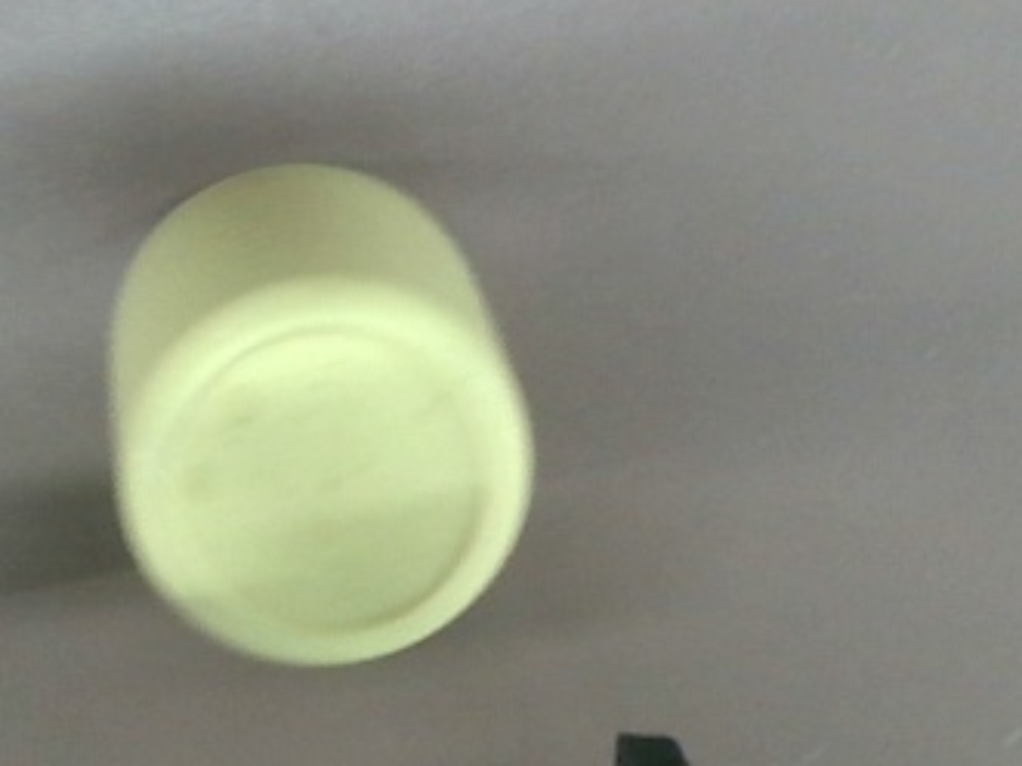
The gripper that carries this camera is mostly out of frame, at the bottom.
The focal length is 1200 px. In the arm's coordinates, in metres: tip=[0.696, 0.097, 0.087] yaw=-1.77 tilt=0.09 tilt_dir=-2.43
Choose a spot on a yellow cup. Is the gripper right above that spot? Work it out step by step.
Yellow cup: pixel (322, 424)
Spot straight below the gripper: (268, 538)
Error right in the image ≈ 0.007 m
Error up in the image ≈ 0.047 m
Image right, in the arm's axes = (cos(yaw), sin(yaw)) = (cos(-1.77), sin(-1.77)) = (-0.198, -0.980)
Image up, in the arm's axes = (-sin(yaw), cos(yaw)) = (0.980, -0.198)
Move = error right × image right + error up × image up = 0.007 × (-0.198, -0.980) + 0.047 × (0.980, -0.198) = (0.045, -0.016) m
Target = tip + move = (0.696, 0.097) + (0.045, -0.016) = (0.741, 0.081) m
Length of the move = √(0.045² + (-0.016)²) = 0.048 m
Lined up (within 0.02 m)? 0.048 ≥ 0.02, so no
